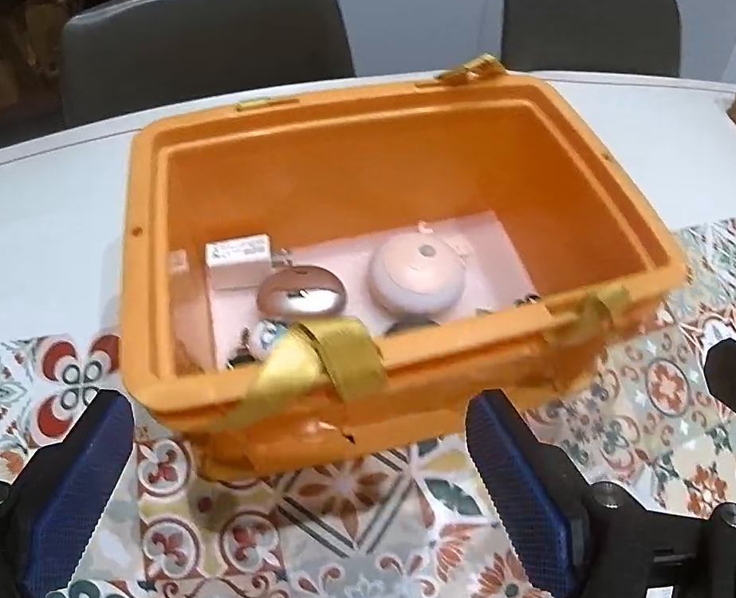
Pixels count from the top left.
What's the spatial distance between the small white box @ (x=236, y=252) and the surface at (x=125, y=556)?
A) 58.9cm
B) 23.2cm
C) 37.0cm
B
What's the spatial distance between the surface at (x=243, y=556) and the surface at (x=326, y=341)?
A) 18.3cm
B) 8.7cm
A
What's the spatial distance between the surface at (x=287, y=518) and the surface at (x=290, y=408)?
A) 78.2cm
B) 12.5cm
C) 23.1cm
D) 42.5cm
B
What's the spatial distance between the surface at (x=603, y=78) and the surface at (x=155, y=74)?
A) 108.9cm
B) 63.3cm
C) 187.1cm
B
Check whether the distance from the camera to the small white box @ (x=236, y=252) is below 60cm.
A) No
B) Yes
B
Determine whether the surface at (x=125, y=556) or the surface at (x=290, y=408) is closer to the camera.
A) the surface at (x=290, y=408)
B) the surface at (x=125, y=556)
A
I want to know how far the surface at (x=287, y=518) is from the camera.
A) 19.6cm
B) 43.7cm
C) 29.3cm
C
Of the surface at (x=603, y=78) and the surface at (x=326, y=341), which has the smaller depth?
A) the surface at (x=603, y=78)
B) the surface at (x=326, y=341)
B
